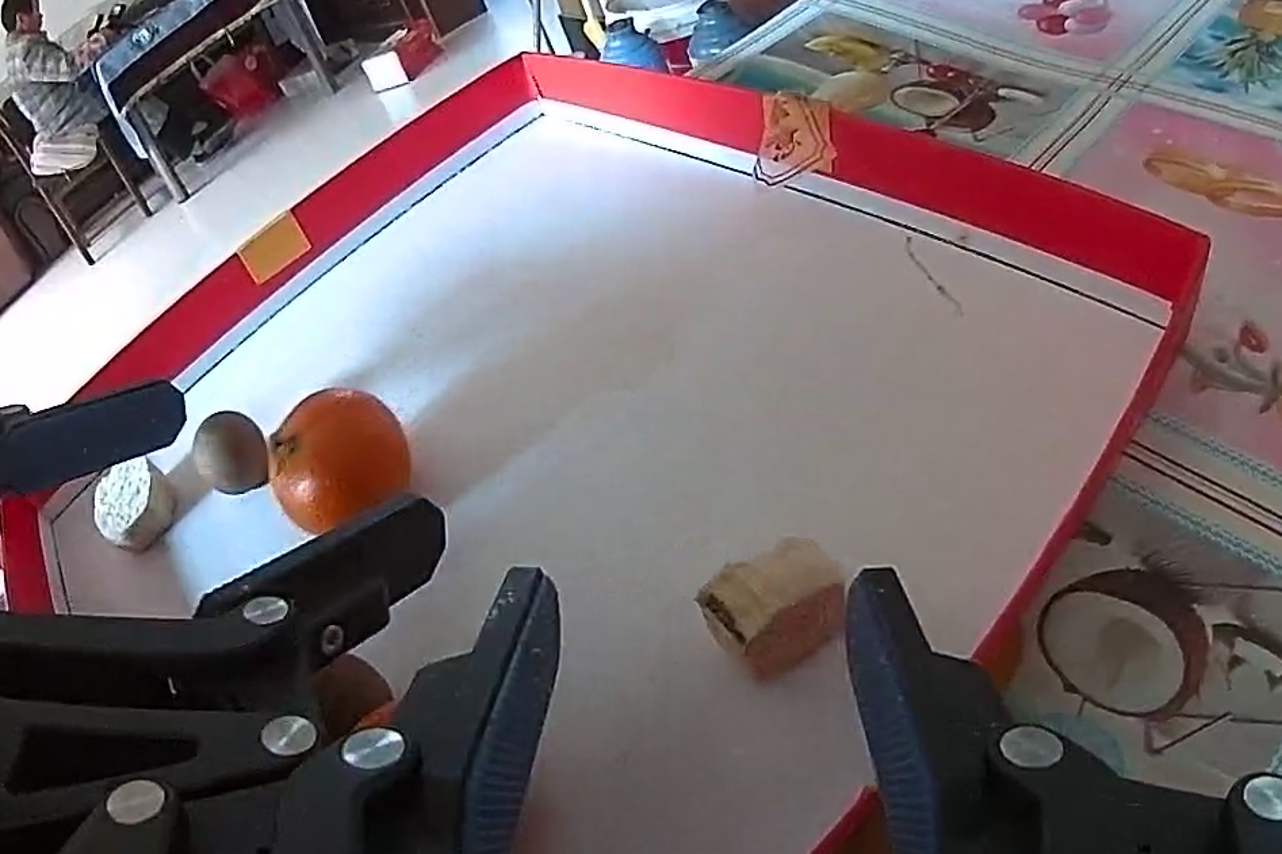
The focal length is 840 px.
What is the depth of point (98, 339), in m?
2.229
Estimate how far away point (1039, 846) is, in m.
0.060
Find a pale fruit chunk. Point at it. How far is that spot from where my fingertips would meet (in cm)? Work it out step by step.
Where the fingertips would meet: at (708, 602), depth ≈ 12.9 cm
Pale fruit chunk: at (775, 608), depth ≈ 12.9 cm
Ahead = object depth − fingertip depth = 12.9 − 12.9 = 0.0 cm
Right of the fingertips ≈ 1.1 cm
Down from the fingertips ≈ 0.1 cm
Distance = √(ahead² + right² + down²) = √(0.0² + 1.1² + 0.1²) = 1.1 cm
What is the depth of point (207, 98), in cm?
331.4
